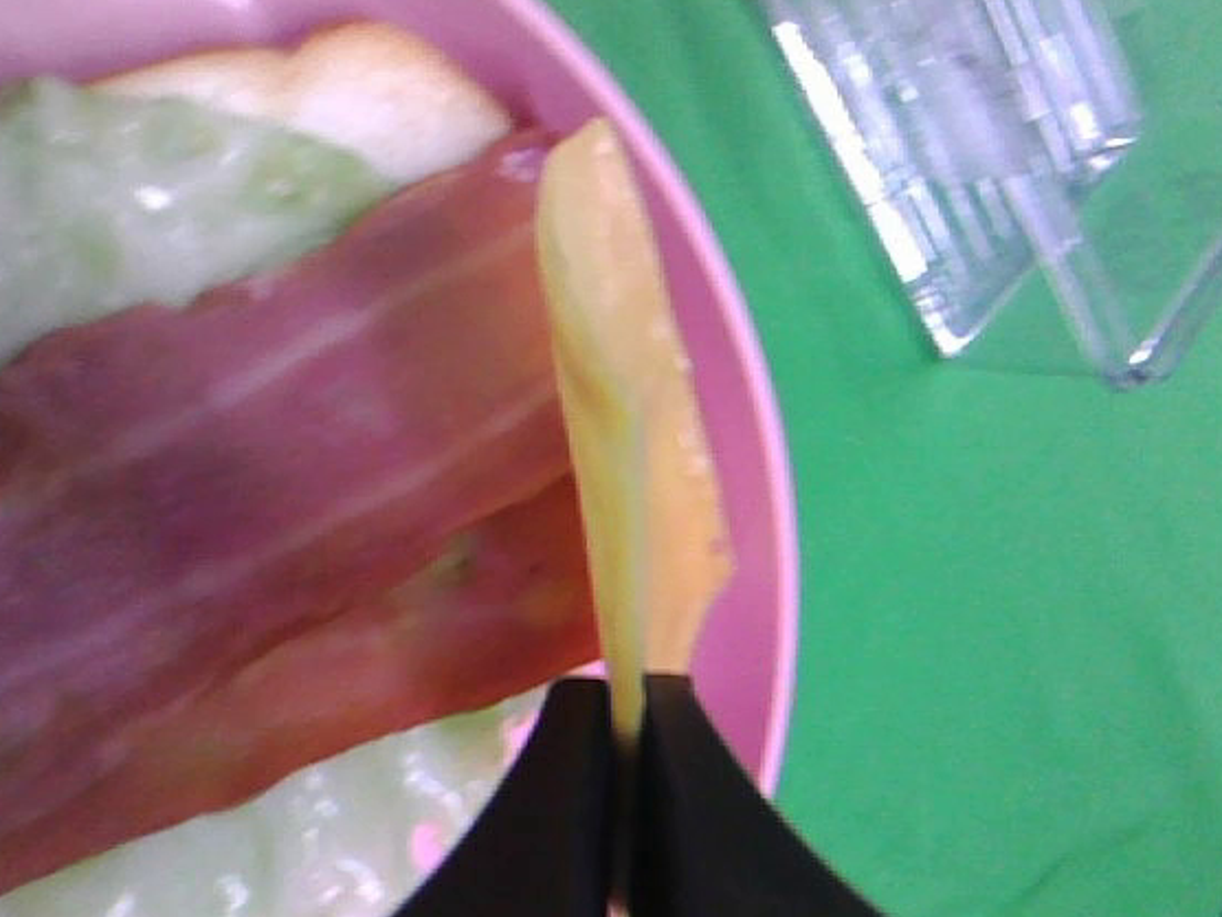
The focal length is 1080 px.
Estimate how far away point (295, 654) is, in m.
0.138
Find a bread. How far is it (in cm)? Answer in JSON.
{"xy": [370, 89], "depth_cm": 15.1}
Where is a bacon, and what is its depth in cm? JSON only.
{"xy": [170, 495], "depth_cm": 12.9}
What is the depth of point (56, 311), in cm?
12.4
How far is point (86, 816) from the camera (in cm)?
12.3
